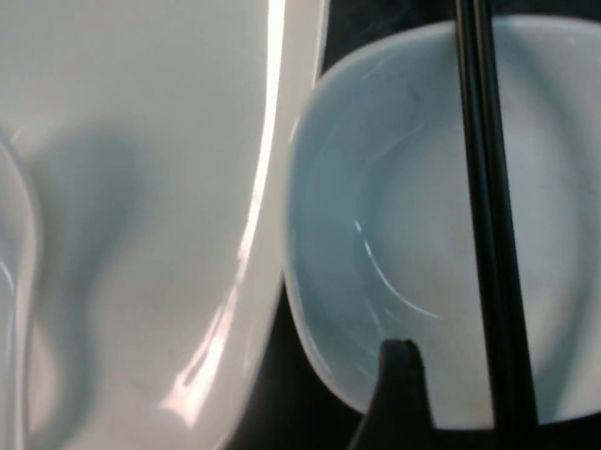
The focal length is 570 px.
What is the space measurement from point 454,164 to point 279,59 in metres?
0.070

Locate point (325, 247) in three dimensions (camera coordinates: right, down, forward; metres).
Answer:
(0.009, 0.008, 0.191)

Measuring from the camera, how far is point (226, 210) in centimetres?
20.8

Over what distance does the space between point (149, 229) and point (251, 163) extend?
0.046 metres

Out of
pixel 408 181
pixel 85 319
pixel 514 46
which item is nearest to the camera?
pixel 514 46

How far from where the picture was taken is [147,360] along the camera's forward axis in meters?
0.221

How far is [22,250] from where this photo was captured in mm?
224

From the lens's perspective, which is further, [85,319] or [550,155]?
[85,319]

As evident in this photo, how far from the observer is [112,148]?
0.697ft

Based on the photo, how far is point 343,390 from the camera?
0.180 metres

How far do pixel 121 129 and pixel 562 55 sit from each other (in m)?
0.149

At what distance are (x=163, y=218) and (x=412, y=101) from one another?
0.327ft

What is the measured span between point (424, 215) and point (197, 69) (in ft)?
0.309

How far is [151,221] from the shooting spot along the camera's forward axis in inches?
8.43

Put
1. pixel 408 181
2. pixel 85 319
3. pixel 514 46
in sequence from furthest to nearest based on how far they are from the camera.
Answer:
pixel 85 319
pixel 408 181
pixel 514 46

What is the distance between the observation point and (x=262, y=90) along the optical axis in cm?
19.9

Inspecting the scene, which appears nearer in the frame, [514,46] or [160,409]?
[514,46]

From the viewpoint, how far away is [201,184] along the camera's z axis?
20.9 centimetres

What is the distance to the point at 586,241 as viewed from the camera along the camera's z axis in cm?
18.1

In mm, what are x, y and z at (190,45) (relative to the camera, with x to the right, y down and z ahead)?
(-38, -62, 201)

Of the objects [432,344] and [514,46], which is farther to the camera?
[432,344]

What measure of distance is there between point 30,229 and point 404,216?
140 millimetres

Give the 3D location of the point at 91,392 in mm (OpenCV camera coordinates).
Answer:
(-81, 65, 226)
